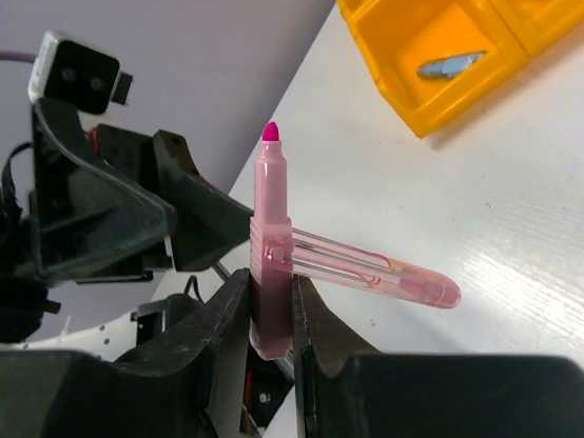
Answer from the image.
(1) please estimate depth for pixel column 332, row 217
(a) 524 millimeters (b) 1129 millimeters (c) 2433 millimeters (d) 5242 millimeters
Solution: (a)
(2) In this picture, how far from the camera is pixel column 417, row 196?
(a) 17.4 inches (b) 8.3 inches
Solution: (a)
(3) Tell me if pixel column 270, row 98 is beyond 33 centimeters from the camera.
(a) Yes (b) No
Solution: (a)
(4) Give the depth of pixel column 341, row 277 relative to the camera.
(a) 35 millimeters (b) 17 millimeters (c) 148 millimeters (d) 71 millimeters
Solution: (c)
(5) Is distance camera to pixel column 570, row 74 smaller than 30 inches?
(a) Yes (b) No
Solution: (a)
